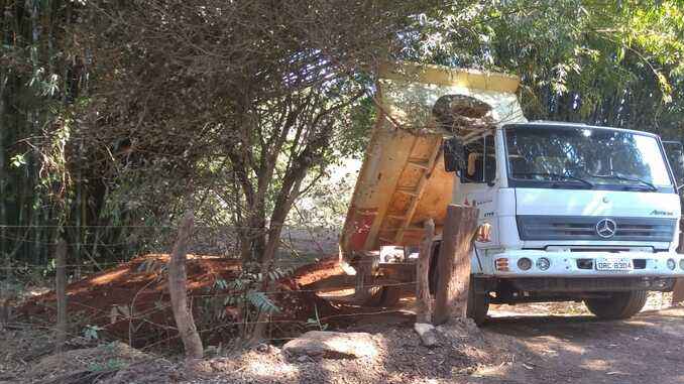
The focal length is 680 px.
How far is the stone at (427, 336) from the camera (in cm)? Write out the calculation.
Edge pixels: (414, 323), (437, 344)
Physical size ≈ 26.0 cm
Size in pixels = √((437 - 414)² + (344 - 323)²) = 31 px
Depth = focal length · physical size / size in pixels = 680 · 26.0 / 31 = 570.3 cm
